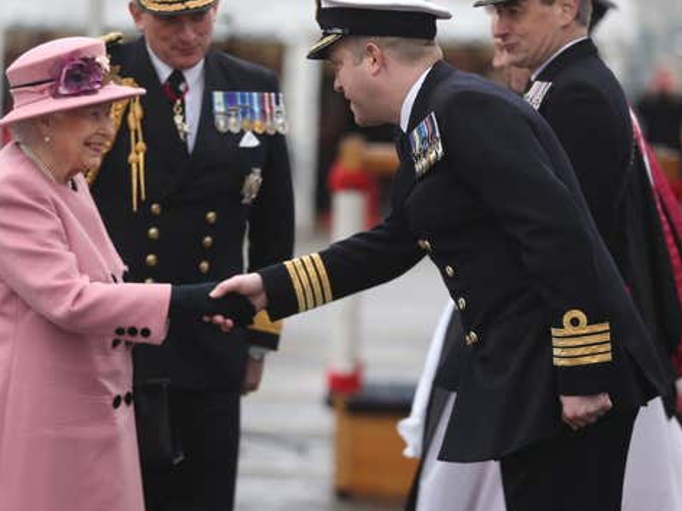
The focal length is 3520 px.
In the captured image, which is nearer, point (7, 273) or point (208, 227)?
point (7, 273)

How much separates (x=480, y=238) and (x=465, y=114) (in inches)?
12.0

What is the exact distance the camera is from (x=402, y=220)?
871 centimetres

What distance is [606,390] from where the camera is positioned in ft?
24.5

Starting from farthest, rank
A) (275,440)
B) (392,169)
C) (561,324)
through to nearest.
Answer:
1. (275,440)
2. (392,169)
3. (561,324)

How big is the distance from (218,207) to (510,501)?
2.01 meters

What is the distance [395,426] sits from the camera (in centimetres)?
1339

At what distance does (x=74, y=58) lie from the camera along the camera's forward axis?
25.6ft

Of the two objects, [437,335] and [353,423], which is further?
[353,423]

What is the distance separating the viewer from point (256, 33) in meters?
39.7

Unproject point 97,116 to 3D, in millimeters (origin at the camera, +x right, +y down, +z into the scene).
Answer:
(-548, -314, 7922)

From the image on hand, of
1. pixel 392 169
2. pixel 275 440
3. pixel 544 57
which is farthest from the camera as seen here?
pixel 275 440

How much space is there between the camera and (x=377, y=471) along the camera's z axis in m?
13.6

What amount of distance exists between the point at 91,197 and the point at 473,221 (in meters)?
1.68

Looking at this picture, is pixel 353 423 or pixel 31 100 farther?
pixel 353 423

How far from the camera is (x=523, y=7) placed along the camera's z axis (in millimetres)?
8941

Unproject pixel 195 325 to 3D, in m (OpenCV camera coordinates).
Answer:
(-0.39, 0.19, 9.37)

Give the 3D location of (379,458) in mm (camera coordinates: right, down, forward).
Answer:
(147, 781, 13546)

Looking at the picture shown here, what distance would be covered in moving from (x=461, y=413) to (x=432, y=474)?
1577 millimetres

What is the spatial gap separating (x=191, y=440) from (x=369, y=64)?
69.2 inches

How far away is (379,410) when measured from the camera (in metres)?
13.4

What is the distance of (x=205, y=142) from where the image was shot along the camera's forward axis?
9487mm

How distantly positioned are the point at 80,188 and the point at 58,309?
0.72 m
